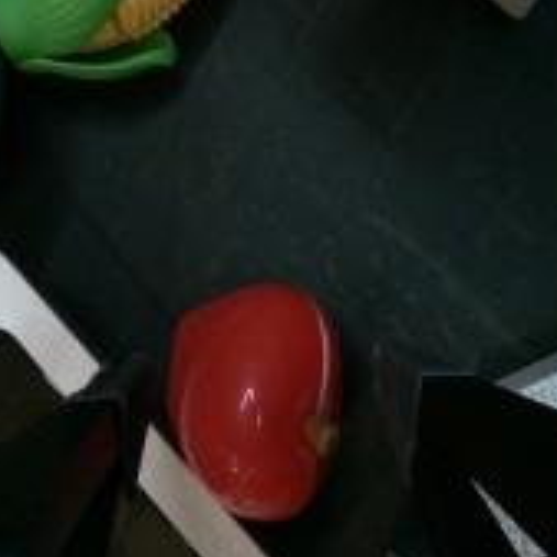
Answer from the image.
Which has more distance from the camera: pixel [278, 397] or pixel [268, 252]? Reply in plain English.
The farther one is pixel [268, 252].
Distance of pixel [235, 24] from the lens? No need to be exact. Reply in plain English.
Close to 0.17 meters.
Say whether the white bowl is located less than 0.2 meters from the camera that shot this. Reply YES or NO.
I can't answer that: there isn't a white bowl in the photo.
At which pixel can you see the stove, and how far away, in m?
I can't spot any stove.
